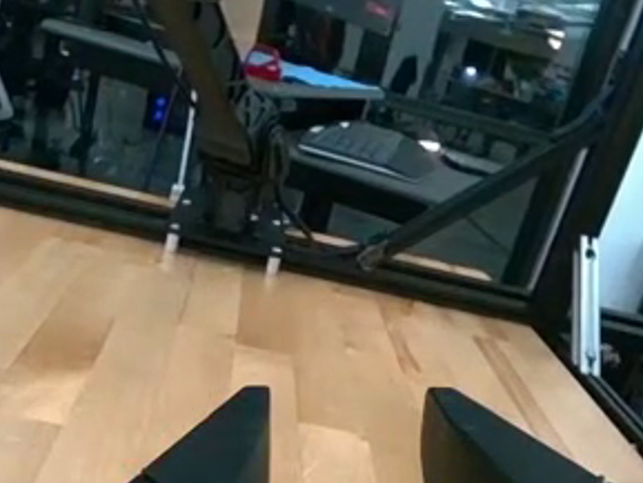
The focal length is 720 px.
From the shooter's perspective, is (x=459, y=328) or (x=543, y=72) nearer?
(x=459, y=328)

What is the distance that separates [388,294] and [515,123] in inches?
105.75

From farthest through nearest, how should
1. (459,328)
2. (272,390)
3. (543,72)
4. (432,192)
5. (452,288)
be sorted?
(543,72) → (432,192) → (452,288) → (459,328) → (272,390)

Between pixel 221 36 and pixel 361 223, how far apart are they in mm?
545

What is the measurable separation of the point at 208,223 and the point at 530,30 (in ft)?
9.025

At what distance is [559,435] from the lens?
0.545 m

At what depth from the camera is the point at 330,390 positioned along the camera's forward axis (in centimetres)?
51.7

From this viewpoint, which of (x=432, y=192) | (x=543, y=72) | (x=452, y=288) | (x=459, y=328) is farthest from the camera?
(x=543, y=72)

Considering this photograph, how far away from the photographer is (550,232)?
0.813 metres

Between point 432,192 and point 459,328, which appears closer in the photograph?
point 459,328

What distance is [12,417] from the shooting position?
0.389m

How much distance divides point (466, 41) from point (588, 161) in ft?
8.513

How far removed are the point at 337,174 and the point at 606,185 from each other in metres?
0.436

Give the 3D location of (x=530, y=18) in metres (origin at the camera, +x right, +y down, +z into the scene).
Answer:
(0.878, -0.932, 3.154)

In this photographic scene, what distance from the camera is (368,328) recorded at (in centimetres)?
65.7

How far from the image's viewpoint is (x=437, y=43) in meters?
3.243

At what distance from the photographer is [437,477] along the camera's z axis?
0.341 feet

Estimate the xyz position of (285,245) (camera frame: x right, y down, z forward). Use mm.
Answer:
(-39, 6, 782)

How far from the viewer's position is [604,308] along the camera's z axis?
0.875 metres

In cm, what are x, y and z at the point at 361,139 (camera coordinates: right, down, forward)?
(7.1, -18.4, 133.5)

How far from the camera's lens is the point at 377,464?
0.439 meters

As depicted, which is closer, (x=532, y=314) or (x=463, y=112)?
(x=532, y=314)

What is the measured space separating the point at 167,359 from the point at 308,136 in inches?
29.44
